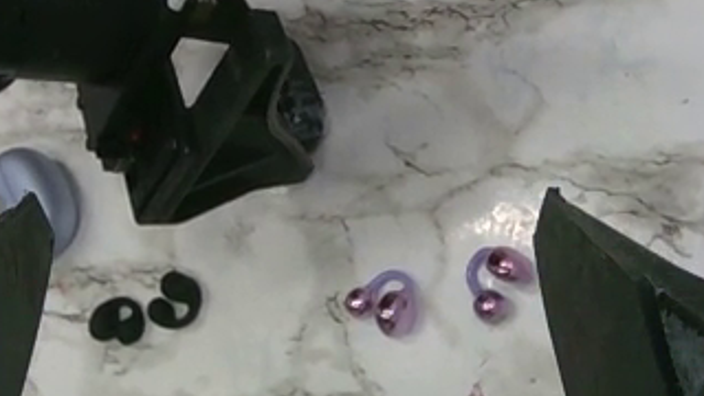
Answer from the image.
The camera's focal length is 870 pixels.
Question: What's the along-axis gap between the gripper tips and the black earbud at [179, 289]? I need it in centimeters.
Answer: 11.0 centimetres

Question: The black earbud at [179, 289], left of the hand or right of it?
Answer: Left

